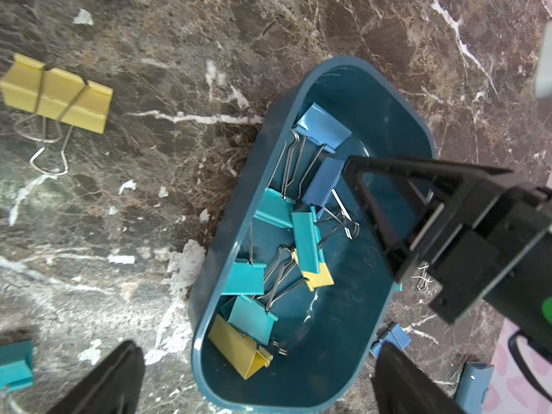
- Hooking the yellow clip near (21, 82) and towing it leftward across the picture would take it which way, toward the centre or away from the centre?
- Away from the centre
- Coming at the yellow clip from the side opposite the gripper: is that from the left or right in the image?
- Left
